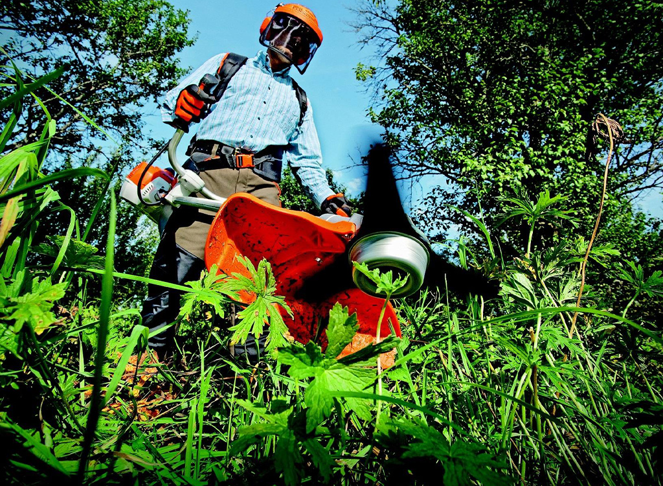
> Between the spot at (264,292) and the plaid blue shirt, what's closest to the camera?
the spot at (264,292)
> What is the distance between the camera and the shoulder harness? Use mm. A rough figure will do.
1674 mm
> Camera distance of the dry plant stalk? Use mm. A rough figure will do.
966 mm
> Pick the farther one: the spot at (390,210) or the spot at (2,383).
the spot at (390,210)
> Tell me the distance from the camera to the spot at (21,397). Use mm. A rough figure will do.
597 mm
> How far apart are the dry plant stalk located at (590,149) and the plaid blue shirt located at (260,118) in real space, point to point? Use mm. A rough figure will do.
1192 mm
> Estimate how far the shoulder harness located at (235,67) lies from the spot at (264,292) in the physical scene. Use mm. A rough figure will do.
1283 mm
